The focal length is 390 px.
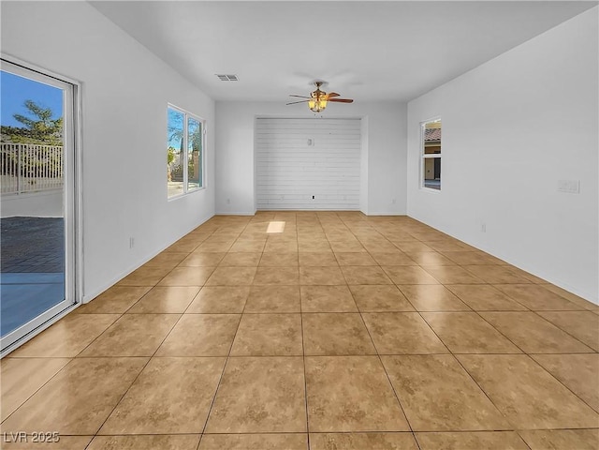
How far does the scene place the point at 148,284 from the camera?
13.0 feet

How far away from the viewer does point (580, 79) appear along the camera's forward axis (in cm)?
360

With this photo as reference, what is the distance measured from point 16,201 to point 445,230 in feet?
20.2

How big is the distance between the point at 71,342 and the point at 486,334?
2934 mm

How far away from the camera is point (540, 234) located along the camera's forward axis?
421 cm

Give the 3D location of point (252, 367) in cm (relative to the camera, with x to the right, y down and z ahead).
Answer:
(-29, 87, 234)

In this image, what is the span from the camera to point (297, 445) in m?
1.69

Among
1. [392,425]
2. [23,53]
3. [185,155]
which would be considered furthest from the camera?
[185,155]

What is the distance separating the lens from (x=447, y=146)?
6555mm

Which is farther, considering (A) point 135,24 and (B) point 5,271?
(A) point 135,24

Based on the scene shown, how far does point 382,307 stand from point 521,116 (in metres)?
3.00

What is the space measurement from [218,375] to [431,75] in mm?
5653

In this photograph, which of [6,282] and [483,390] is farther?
[6,282]

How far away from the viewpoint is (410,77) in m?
6.27

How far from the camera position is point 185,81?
6379 mm

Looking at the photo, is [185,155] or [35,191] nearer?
[35,191]

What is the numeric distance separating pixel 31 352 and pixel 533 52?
5.41m

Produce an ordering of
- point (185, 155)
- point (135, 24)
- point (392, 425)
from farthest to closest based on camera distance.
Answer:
1. point (185, 155)
2. point (135, 24)
3. point (392, 425)

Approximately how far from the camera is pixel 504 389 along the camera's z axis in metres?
2.11

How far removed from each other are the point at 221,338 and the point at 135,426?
954 mm

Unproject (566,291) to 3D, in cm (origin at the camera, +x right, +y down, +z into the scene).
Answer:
(261, 65, 377)

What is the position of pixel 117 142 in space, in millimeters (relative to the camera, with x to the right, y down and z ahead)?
(-1881, -846, 3982)

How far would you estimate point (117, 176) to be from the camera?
3.99m
